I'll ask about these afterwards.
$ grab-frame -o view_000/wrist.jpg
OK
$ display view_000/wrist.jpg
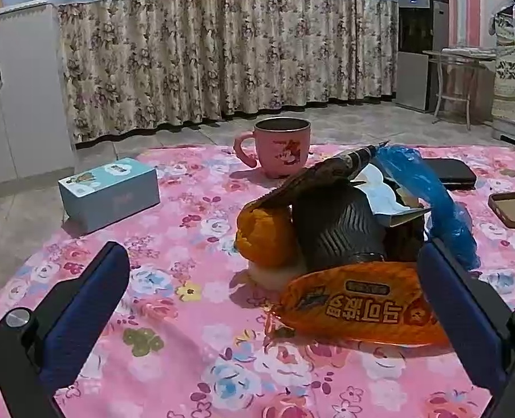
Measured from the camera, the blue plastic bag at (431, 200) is 10.2 inches away.
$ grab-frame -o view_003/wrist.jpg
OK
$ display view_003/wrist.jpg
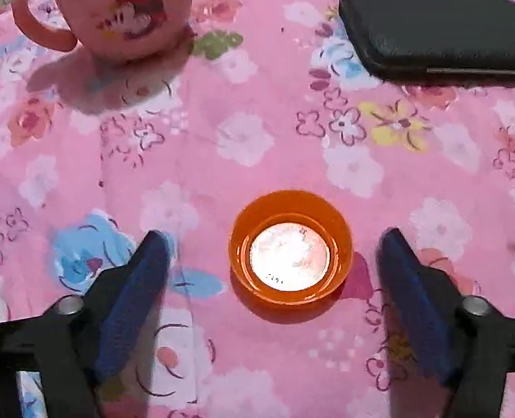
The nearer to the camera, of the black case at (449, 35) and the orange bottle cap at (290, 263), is the orange bottle cap.
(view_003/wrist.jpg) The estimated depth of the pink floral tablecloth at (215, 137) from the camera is 5.8 inches.
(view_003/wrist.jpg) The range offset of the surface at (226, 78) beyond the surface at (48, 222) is 1.2 inches.
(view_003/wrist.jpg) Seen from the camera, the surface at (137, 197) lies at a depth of 5.4 inches.
